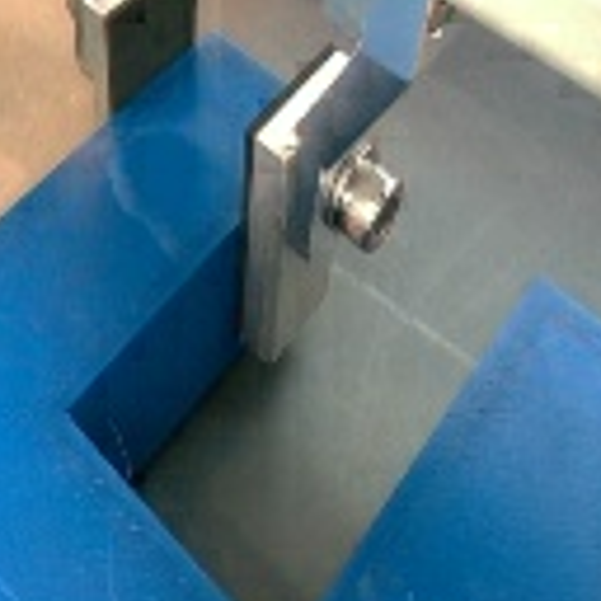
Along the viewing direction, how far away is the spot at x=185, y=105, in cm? Its depth is about 13.7 cm.
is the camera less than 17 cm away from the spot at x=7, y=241 yes
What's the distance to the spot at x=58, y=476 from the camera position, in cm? Depth: 9.7 cm.
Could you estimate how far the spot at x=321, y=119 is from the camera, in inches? 4.6 in.
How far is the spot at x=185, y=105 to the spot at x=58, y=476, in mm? Roughly 62 mm in a straight line.
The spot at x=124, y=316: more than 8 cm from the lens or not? yes
